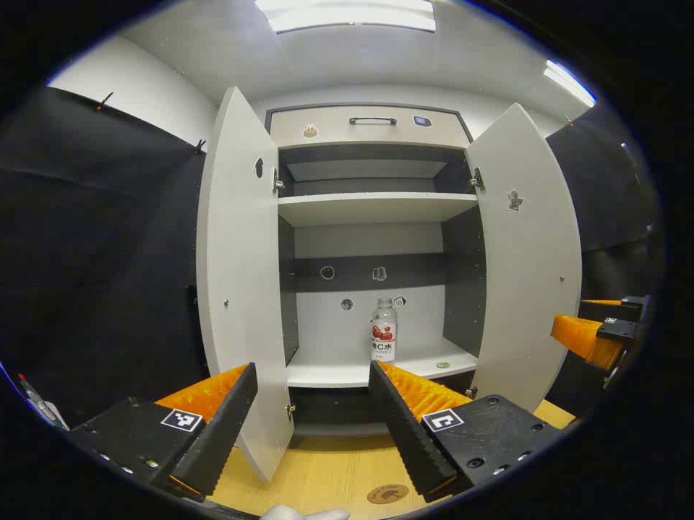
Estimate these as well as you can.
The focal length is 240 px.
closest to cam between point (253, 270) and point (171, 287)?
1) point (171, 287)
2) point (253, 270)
2

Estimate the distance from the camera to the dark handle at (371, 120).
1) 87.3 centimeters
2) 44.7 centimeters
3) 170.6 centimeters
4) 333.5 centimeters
2

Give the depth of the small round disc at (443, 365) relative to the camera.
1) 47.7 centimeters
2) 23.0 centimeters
1

